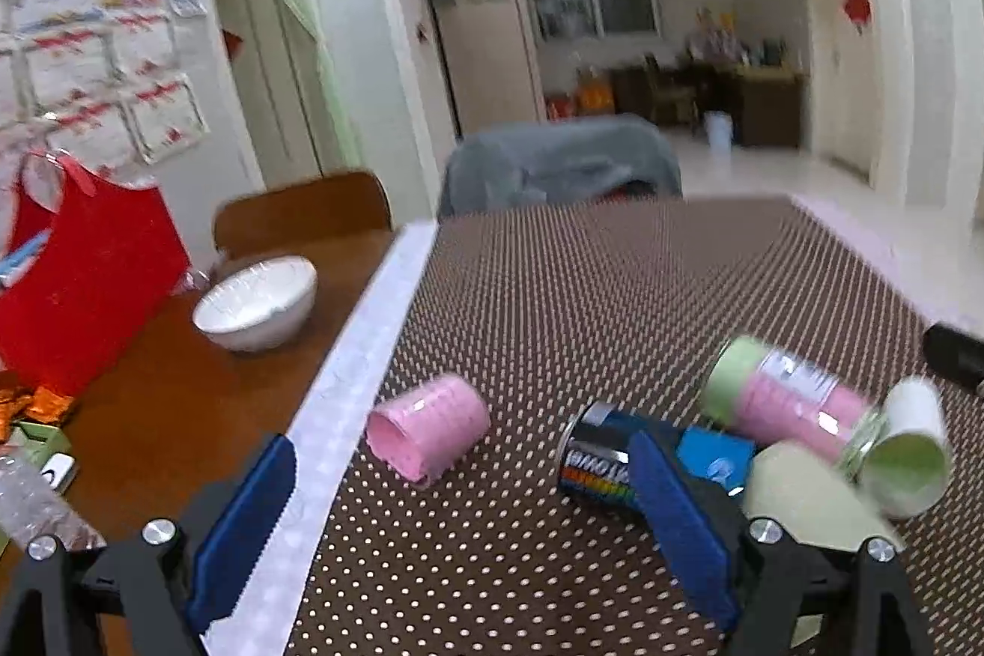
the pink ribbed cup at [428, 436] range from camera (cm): 29.5
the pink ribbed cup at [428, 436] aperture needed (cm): 6.1
